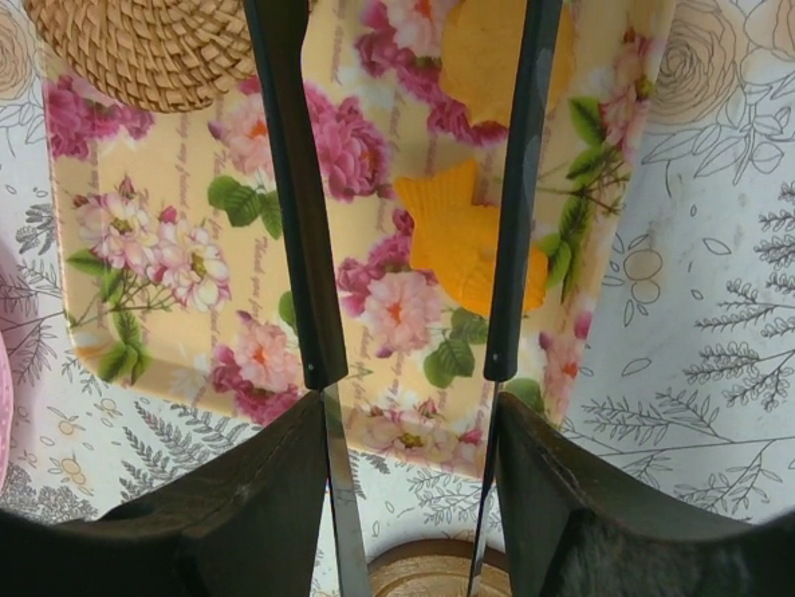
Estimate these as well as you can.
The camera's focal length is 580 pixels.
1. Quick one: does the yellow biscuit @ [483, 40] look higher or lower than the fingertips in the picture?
higher
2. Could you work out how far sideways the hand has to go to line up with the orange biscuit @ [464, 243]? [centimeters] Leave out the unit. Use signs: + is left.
-1.7
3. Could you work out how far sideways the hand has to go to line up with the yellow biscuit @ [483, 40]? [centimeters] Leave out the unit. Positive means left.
-2.2
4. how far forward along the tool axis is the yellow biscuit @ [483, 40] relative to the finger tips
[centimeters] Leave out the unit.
9.7
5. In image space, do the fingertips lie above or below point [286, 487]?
above
